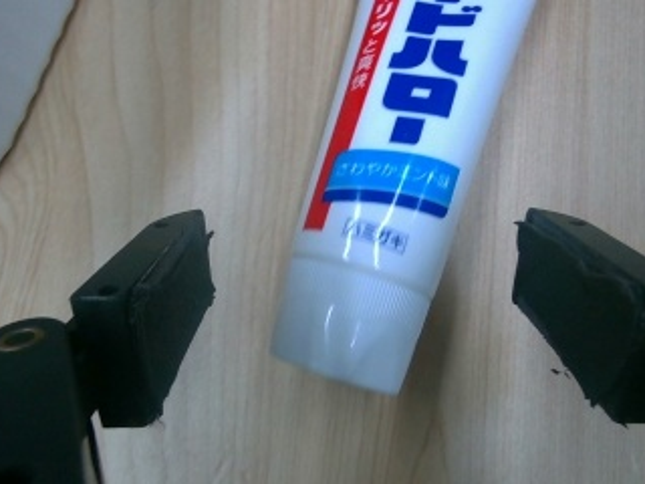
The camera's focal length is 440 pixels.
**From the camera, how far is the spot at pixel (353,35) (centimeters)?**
Somewhere near 12.5 centimeters.

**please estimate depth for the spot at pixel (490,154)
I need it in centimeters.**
The spot at pixel (490,154) sits about 13.9 centimeters away.

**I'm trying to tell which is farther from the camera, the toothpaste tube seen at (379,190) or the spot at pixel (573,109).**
Farther: the spot at pixel (573,109)

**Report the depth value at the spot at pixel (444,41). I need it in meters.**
0.116 meters, roughly.

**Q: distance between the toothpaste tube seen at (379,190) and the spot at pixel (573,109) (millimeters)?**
Estimated: 81 millimeters.

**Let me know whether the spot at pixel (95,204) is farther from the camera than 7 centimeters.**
Yep

